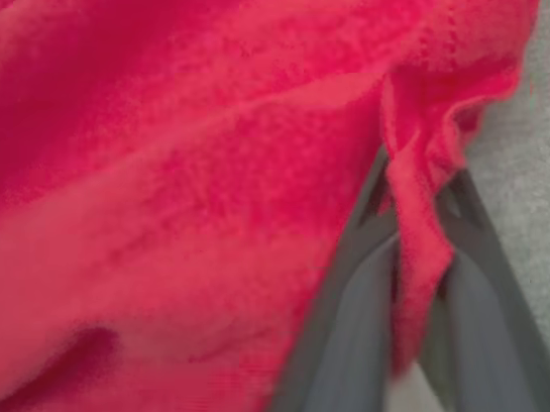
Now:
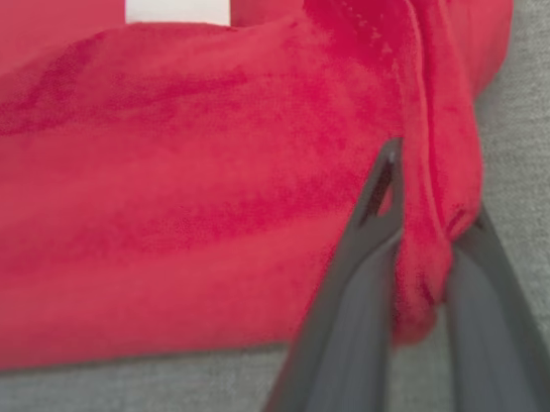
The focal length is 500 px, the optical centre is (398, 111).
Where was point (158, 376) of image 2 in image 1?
out of view
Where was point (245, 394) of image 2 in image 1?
out of view
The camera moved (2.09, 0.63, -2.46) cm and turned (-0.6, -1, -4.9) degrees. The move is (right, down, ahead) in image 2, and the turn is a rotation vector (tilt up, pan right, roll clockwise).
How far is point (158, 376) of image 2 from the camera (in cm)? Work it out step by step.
In image 1: out of view, so can't triangulate
Estimated depth ~ 10.9 cm
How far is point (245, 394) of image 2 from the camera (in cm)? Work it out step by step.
In image 1: out of view, so can't triangulate
Estimated depth ~ 10.4 cm
